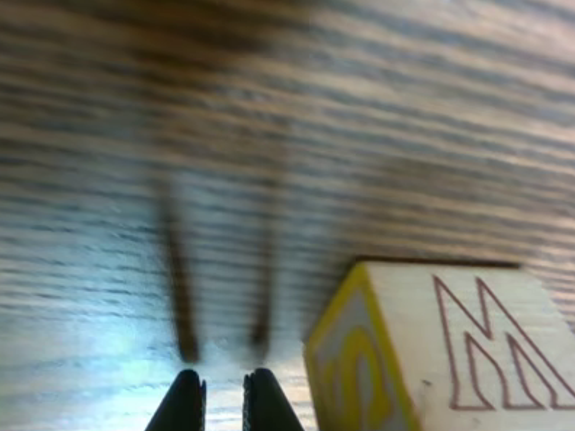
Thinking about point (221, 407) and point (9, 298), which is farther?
point (221, 407)

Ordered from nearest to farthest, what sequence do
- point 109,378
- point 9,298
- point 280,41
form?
1. point 280,41
2. point 9,298
3. point 109,378

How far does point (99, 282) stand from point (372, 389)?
0.04 metres

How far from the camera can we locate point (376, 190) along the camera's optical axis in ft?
0.21

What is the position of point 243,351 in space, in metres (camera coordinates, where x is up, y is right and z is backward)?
(-0.027, -0.009, -0.093)

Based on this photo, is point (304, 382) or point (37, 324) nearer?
point (37, 324)

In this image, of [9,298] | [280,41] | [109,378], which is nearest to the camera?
[280,41]

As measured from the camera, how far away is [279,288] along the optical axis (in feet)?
0.26

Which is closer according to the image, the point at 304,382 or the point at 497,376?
the point at 497,376

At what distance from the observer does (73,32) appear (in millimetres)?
42

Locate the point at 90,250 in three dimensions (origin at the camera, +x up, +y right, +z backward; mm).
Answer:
(-5, -28, -64)

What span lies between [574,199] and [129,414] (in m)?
0.10

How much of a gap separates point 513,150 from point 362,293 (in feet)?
0.09

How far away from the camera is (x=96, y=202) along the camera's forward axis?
0.06 metres

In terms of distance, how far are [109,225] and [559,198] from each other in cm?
6.3

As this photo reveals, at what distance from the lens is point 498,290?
7.8 centimetres

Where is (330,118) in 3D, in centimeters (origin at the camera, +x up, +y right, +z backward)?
(1.1, 0.5, -5.5)

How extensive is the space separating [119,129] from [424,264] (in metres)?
0.05

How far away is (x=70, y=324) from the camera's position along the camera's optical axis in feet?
0.25

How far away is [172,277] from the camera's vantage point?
0.234 feet

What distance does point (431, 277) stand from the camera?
0.07m

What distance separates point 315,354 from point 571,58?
0.193 feet

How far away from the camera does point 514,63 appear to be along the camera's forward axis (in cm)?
5.4
